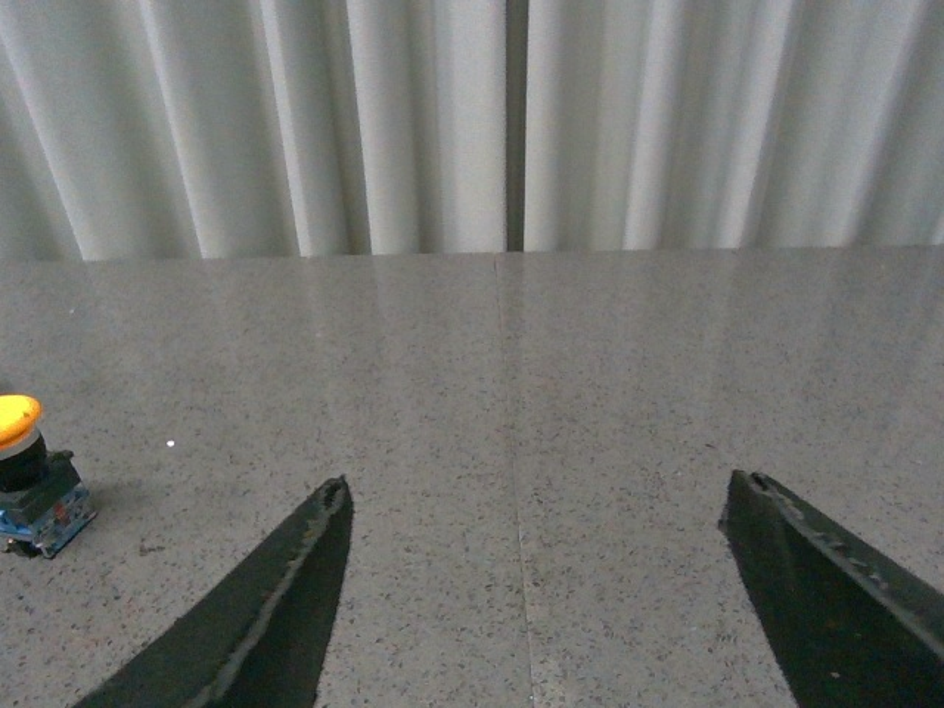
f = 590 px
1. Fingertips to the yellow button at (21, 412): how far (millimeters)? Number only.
270
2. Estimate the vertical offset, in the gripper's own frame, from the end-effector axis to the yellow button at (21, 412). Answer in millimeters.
down by 84
